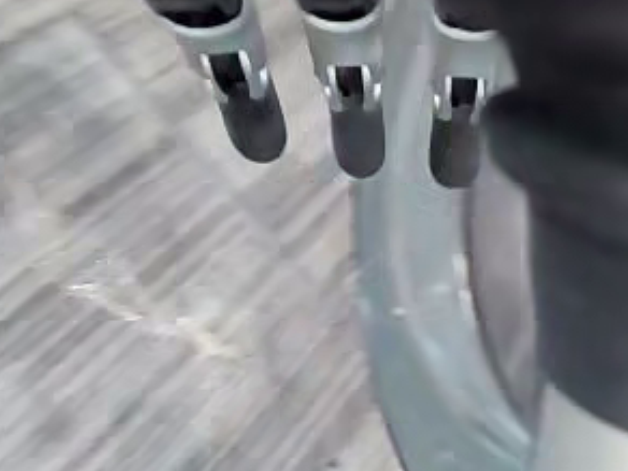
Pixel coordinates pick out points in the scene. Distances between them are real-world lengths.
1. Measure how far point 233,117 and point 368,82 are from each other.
4.1 cm
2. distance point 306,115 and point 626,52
64.6 cm
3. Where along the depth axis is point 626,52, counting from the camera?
4.7 cm
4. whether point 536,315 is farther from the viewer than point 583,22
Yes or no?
yes
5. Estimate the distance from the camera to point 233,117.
18.9 cm
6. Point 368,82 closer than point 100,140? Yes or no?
yes
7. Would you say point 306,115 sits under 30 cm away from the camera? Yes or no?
no
